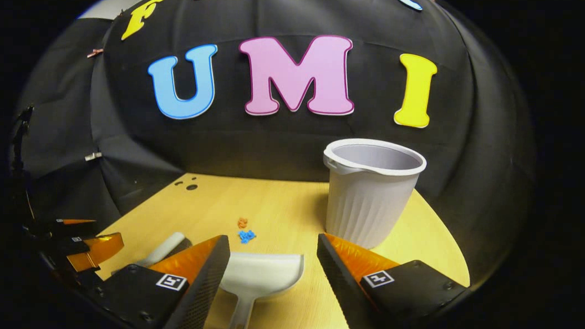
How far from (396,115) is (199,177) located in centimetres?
86.1

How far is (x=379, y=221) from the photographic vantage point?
316 mm

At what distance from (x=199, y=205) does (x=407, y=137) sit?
2.613 ft

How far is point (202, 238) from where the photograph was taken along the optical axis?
405 millimetres

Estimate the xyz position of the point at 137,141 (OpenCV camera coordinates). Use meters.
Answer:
(-0.709, -0.117, 0.581)

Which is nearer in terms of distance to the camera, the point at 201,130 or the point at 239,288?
the point at 239,288

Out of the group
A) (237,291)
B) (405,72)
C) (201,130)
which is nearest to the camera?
(237,291)

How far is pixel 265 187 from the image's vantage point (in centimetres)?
68.2

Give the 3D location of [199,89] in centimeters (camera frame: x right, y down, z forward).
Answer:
(-31.3, -29.8, 50.0)

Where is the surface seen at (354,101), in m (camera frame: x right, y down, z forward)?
(0.201, -0.222, 0.502)

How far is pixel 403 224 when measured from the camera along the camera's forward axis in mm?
440

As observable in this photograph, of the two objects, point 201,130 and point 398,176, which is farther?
point 201,130

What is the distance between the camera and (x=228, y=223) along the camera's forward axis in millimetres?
473

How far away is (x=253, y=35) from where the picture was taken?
401 millimetres

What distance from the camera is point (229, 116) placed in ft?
1.85

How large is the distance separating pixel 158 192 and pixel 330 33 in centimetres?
92.3

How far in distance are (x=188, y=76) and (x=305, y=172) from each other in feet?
1.97

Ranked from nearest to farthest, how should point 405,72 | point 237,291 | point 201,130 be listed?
point 237,291 < point 405,72 < point 201,130

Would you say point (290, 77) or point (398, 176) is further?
point (290, 77)

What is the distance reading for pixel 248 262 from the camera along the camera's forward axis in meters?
0.34

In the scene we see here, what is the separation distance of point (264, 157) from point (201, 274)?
0.59 metres

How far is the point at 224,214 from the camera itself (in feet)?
1.68

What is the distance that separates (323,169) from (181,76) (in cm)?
66.6
